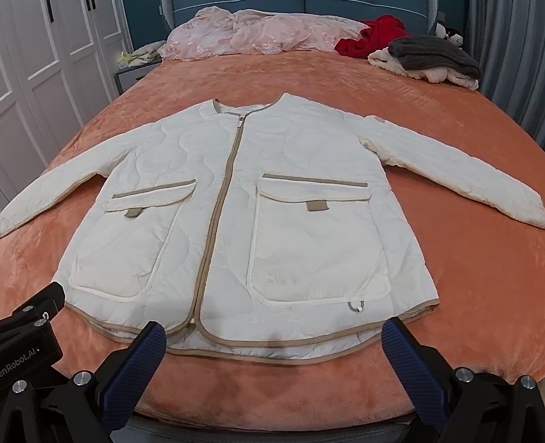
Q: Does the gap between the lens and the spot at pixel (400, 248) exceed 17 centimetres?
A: Yep.
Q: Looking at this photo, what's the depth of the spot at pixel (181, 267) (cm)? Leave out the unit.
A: 29.9
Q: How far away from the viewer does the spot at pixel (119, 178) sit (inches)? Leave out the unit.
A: 17.3
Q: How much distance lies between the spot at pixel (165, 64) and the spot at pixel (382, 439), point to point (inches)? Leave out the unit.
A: 66.8
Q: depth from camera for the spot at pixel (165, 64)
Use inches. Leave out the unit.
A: 48.5
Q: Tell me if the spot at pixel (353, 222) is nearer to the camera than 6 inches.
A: Nope.
